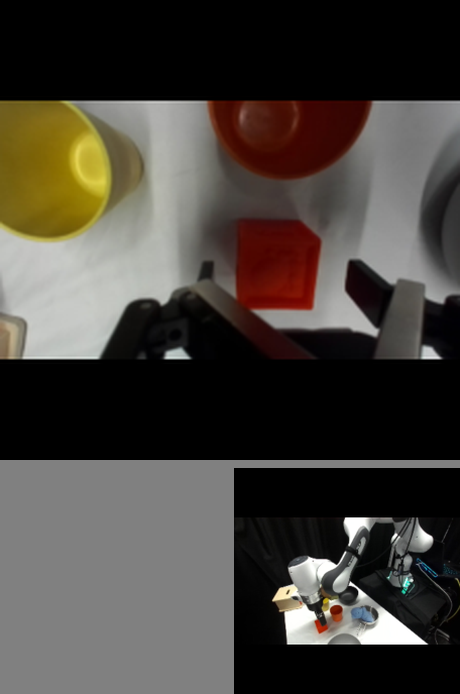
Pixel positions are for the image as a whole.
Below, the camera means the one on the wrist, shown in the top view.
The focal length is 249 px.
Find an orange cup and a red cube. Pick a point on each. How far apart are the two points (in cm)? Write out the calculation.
Orange cup: pixel (288, 132), depth ≈ 19.5 cm
Red cube: pixel (278, 264), depth ≈ 17.7 cm
Gap across the image ≈ 10.2 cm
Depth gap = 19.5 - 17.7 = 1.8 cm
Distance = sqrt(gap across the image^2 + depth gap^2) = sqrt(10.2^2 + 1.8^2) = 10.4 cm
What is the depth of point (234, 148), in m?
0.147
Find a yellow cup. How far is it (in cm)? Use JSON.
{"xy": [56, 169], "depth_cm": 18.6}
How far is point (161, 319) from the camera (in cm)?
10.0
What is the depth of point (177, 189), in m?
0.209
